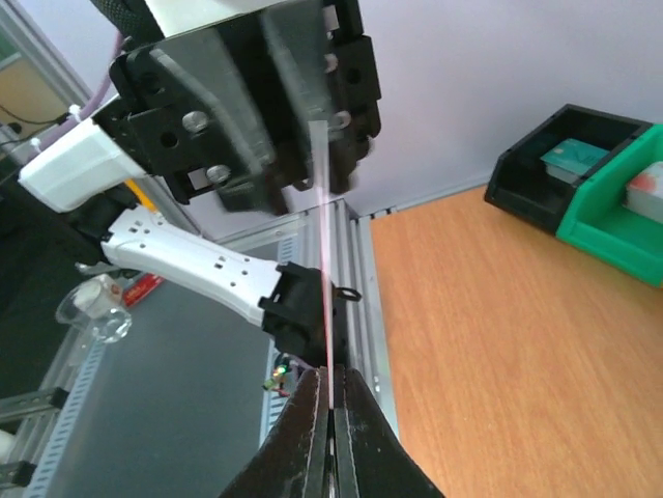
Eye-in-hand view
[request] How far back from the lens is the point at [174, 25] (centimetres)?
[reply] Depth: 13.4 centimetres.
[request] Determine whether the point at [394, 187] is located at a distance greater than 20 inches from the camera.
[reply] yes
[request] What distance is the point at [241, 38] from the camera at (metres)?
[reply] That's 0.140 metres.
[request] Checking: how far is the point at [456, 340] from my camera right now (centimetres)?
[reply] Maybe 49.6 centimetres.
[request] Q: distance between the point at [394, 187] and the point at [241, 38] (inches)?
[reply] It's about 24.5 inches.
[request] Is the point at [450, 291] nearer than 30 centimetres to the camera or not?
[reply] no
